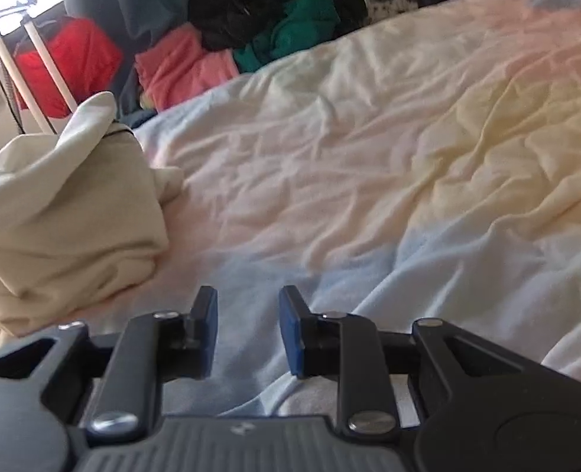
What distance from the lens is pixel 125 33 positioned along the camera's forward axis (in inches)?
51.65

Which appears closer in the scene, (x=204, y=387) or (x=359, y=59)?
(x=204, y=387)

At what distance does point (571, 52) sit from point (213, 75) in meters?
0.973

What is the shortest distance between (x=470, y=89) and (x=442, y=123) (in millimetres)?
72

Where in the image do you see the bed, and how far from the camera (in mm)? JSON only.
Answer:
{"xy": [445, 157], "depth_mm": 366}

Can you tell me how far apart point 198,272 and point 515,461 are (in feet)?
1.019

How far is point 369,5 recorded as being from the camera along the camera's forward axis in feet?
4.021

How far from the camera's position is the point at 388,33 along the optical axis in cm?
60.4

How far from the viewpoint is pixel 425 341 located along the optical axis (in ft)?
0.284

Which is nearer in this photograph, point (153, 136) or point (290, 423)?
point (290, 423)

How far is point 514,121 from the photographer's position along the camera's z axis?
1.229ft

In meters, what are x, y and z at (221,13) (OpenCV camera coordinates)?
(-0.208, -0.699, 1.243)

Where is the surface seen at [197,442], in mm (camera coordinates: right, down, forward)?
(-12, 29, 55)

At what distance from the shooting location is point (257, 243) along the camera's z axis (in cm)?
34.9

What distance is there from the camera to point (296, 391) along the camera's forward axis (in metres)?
0.224

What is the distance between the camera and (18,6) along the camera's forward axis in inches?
37.68

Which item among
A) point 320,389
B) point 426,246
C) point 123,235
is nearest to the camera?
point 320,389

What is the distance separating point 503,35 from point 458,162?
296mm
